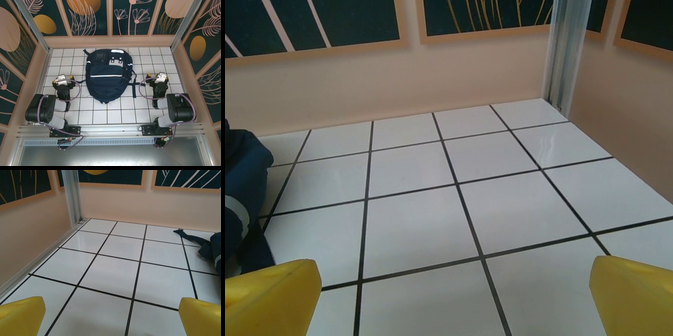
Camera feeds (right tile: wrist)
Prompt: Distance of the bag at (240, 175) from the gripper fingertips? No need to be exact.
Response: approximately 0.24m

